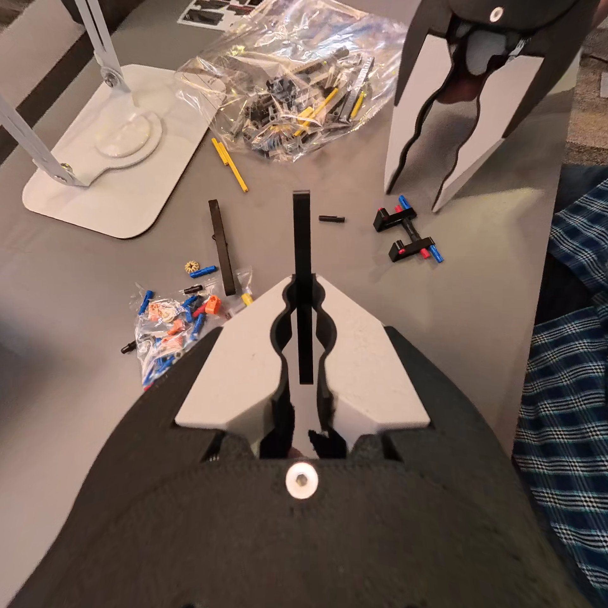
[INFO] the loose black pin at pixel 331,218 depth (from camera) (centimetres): 23.5
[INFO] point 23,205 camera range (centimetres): 27.9
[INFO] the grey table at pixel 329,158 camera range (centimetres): 26.1
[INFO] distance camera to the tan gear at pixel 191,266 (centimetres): 23.8
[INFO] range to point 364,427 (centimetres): 6.4
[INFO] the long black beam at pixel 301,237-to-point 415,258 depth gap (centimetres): 10.1
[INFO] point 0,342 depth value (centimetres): 23.3
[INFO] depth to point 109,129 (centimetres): 28.5
